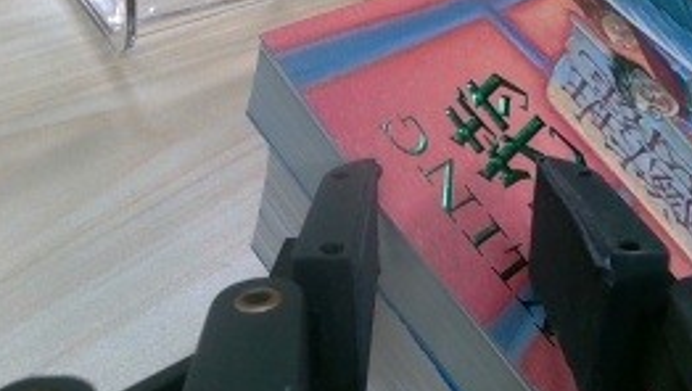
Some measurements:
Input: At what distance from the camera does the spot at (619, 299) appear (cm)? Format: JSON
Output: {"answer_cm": 6.4}
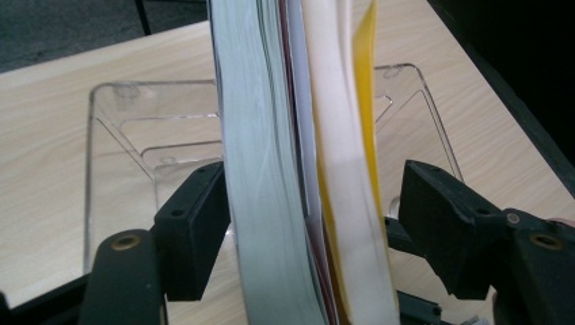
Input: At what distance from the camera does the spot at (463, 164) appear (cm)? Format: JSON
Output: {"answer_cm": 39.0}
